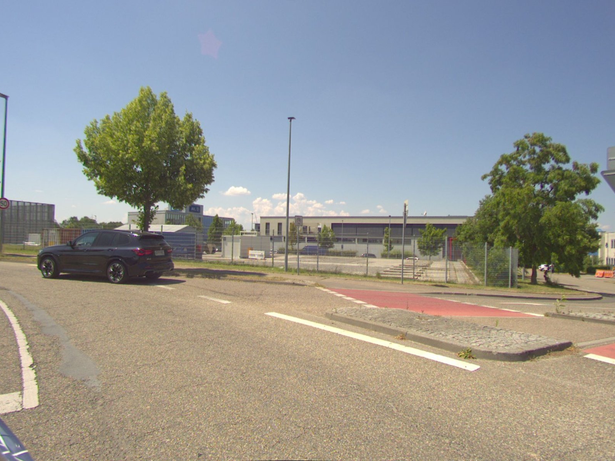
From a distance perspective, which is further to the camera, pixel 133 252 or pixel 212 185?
pixel 212 185

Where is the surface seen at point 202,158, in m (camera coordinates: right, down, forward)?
(-4.48, -2.99, 16.12)

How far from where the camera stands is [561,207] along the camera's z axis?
21111 millimetres

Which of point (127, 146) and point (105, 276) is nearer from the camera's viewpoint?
point (105, 276)

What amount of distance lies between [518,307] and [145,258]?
10.4 meters

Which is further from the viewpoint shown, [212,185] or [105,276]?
[212,185]

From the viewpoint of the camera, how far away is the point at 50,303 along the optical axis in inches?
324

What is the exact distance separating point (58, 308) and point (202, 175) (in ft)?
29.8

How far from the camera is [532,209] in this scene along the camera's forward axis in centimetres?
2235

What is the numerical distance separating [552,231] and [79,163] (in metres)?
24.1

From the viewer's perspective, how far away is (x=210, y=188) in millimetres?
16324

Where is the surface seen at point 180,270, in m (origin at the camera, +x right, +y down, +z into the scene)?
(-4.08, 1.23, 12.10)

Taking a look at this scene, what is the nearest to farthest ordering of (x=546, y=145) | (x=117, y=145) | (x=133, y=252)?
1. (x=133, y=252)
2. (x=117, y=145)
3. (x=546, y=145)

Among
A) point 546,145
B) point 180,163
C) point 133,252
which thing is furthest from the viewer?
point 546,145

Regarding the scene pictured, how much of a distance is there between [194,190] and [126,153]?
9.33 ft

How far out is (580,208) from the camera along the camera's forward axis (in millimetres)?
20825

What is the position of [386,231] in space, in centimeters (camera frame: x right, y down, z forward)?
(1521, 23, 7559)

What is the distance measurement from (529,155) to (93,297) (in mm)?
24259

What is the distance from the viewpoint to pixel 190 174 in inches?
622

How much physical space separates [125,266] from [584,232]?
22200 millimetres

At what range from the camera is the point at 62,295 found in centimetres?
947

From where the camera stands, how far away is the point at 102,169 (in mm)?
15779

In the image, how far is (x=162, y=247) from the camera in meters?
11.5
